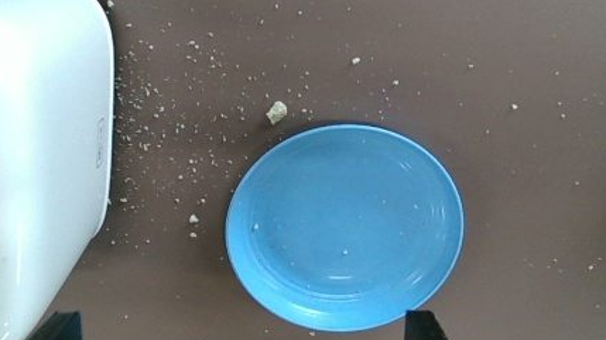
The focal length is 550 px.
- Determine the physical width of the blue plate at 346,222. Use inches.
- That'd be about 7.8 inches.
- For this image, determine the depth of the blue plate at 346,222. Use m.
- Somewhere near 0.474 metres.
